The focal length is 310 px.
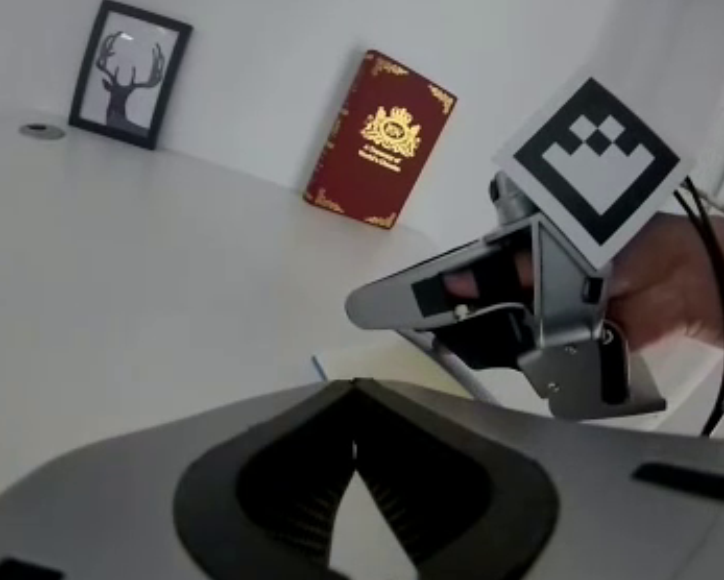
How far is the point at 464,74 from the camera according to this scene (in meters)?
0.481

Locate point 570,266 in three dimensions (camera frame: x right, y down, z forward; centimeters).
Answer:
(9.0, -0.7, 12.4)

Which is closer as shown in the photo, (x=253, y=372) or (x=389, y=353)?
(x=253, y=372)

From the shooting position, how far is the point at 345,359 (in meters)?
0.257

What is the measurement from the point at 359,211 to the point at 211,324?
1.238 ft

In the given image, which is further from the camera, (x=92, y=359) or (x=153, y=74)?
(x=153, y=74)

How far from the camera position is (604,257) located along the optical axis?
114mm

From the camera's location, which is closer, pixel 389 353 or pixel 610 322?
pixel 610 322

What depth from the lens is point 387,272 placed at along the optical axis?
432 millimetres

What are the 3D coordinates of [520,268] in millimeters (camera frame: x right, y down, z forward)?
(77, -9, 147)

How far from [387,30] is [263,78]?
0.726ft

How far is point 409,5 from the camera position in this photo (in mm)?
383

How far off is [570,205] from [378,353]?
0.202 metres

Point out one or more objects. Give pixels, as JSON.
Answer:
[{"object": "cream page", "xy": [403, 364]}]

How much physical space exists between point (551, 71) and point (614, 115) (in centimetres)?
63.3

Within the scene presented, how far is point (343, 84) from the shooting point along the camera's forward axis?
44.3cm

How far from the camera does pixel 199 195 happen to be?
1.190 feet

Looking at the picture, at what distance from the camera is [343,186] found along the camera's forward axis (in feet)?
1.666
